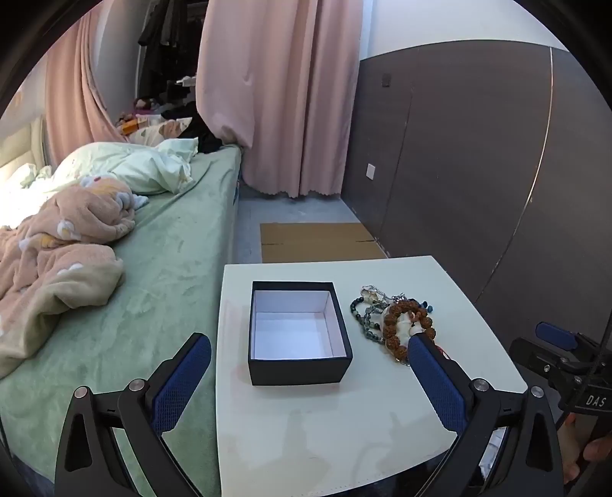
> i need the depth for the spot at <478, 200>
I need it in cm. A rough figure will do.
63
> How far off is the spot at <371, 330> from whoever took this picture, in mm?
310
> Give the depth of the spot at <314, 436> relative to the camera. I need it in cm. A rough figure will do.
19
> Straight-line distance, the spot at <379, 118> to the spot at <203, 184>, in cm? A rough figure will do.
107
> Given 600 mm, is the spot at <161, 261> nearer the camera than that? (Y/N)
Y
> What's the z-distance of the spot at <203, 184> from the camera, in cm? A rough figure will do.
72
